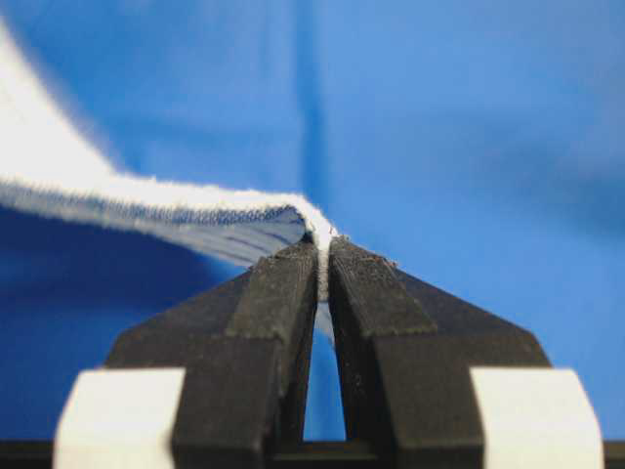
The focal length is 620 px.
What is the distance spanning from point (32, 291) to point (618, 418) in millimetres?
323

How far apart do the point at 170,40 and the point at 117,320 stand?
0.564ft

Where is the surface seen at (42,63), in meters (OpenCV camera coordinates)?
(-0.150, -0.097, 0.359)

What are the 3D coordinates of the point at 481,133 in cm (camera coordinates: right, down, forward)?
(11.4, -6.1, 39.1)

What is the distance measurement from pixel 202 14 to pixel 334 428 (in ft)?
0.844

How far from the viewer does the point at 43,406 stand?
0.303 meters

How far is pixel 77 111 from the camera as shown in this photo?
35.4 centimetres

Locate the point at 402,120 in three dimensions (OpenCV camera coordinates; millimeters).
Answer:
(63, -68, 386)

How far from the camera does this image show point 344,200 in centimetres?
36.2

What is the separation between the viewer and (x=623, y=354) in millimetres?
355

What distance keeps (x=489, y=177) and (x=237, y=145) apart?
0.155m

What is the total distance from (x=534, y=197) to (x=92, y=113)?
26.9 centimetres

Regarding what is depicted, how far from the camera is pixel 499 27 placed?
41.9cm

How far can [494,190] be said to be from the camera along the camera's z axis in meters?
0.380

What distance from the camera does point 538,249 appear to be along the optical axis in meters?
0.371

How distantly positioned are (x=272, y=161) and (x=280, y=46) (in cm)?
7.8

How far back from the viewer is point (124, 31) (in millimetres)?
374

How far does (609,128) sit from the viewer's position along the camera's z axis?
407 millimetres
